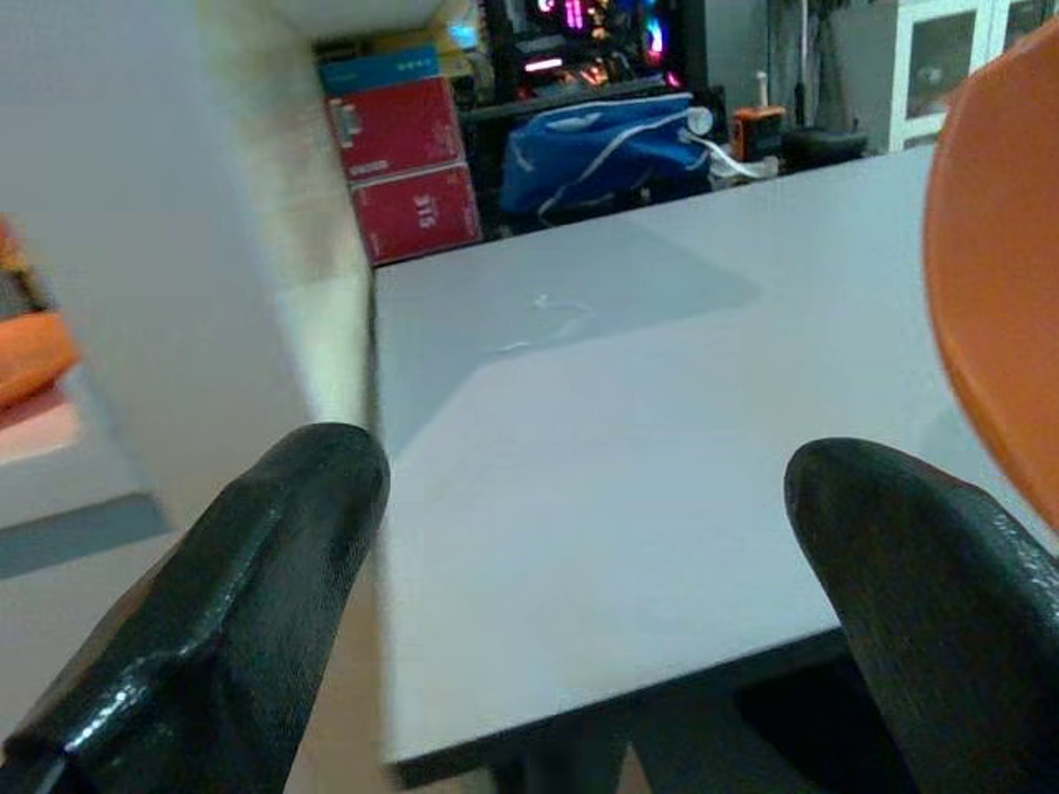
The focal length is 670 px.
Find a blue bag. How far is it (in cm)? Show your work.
Pixel: (579, 156)
Edge pixels: (505, 173), (686, 129)
Span in pixels = sqrt((686 - 505)^2 + (173 - 129)^2) = 186 px
Actual span: about 26.8 cm
Distance = focal length * actual span / span in pixels = 670 * 26.8 / 186 = 96.5 cm
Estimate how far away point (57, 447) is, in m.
0.313
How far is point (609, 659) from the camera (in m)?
0.242
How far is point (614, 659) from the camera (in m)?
0.242
